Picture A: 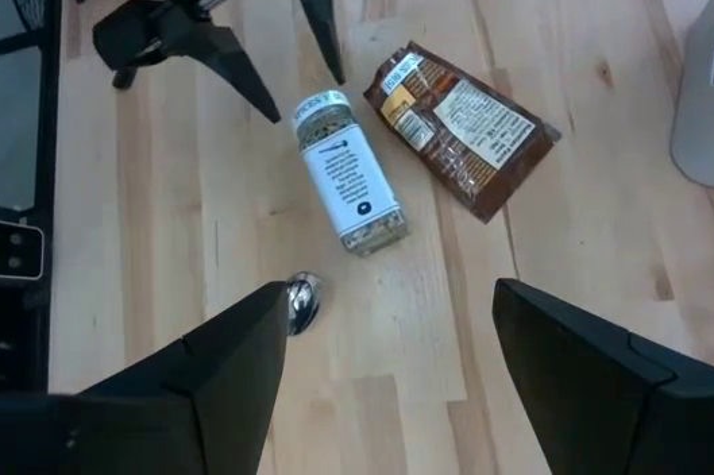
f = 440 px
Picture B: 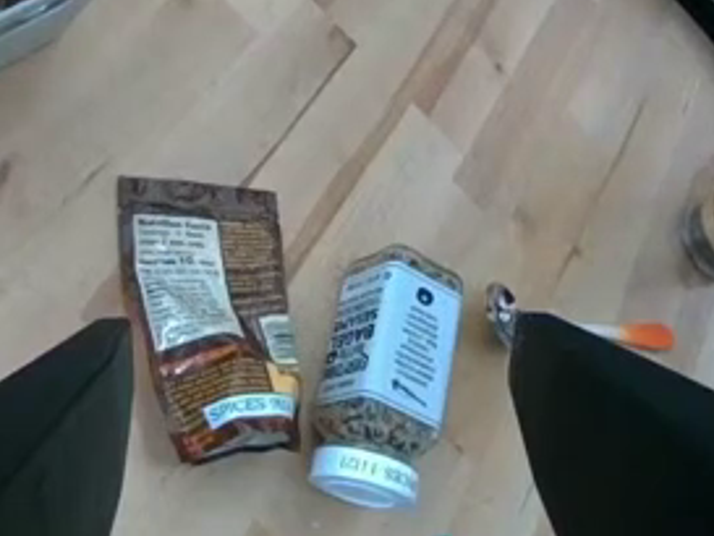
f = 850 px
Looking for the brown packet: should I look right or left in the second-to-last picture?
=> right
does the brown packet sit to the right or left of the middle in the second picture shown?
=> left
